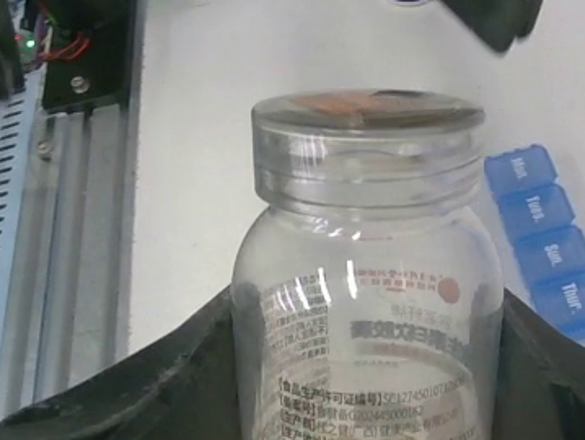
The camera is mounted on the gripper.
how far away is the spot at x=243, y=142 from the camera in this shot 45.9 cm
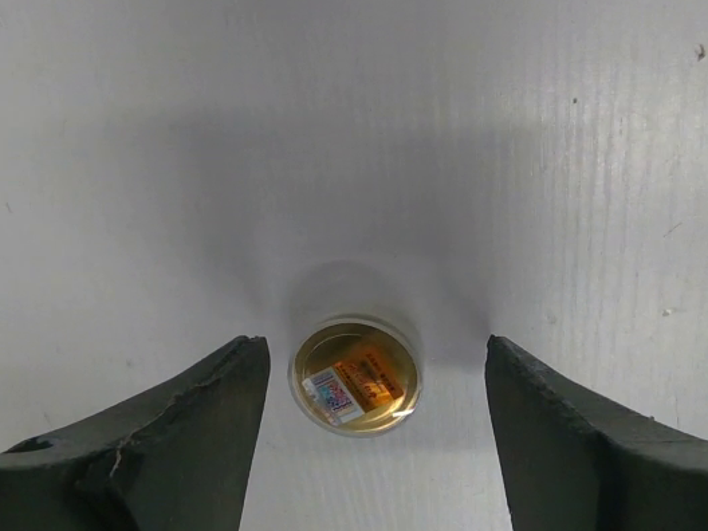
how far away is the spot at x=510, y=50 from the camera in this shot 12.9 cm
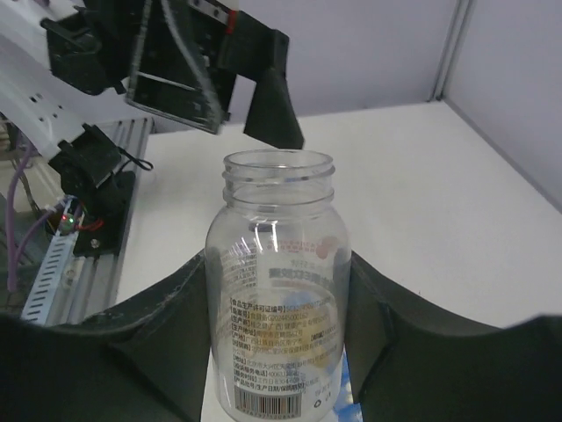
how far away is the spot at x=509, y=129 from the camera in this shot 68.7 cm
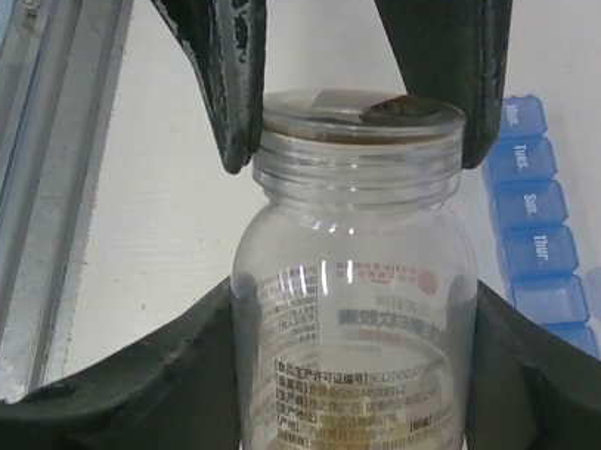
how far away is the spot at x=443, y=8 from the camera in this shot 11.3 cm
